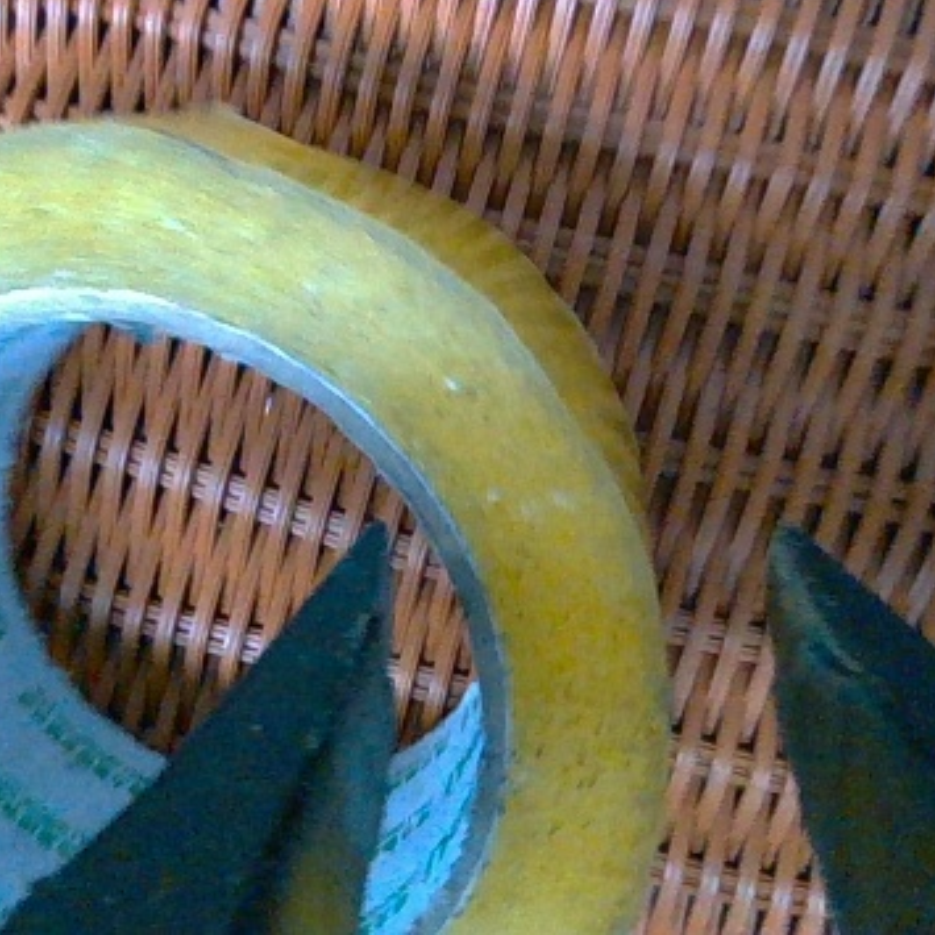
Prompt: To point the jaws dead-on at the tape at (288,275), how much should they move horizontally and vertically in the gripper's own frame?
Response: Shift 2.5 centimeters left and 2.5 centimeters up.

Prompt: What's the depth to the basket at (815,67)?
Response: Roughly 14.6 centimeters from the viewpoint.

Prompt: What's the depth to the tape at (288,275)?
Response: Roughly 9.7 centimeters from the viewpoint.

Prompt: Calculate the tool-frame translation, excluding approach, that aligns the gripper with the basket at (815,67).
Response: You'd move 4.0 centimeters right and 2.7 centimeters up.

